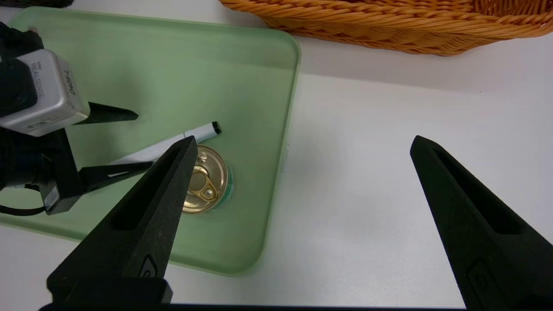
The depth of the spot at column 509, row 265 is 2.4 in.
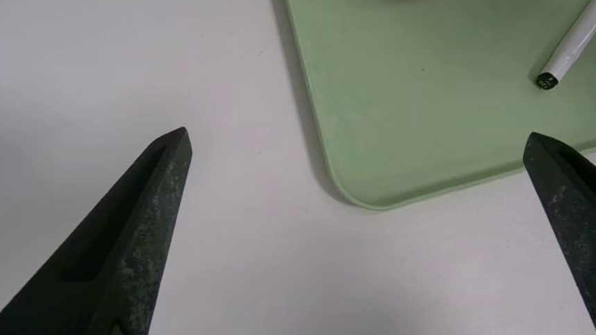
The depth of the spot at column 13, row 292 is 9.9 in.
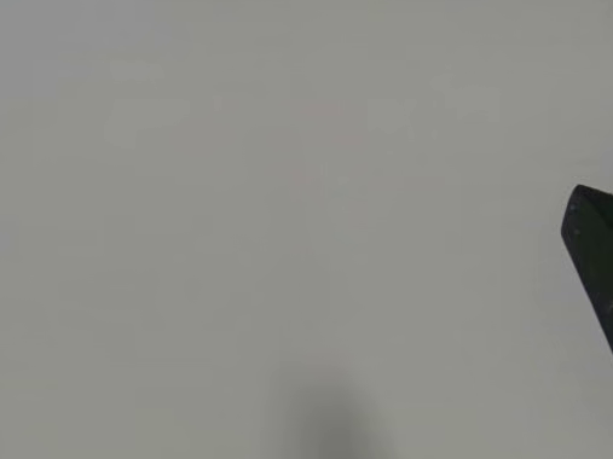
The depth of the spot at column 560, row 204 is 9.4 in.
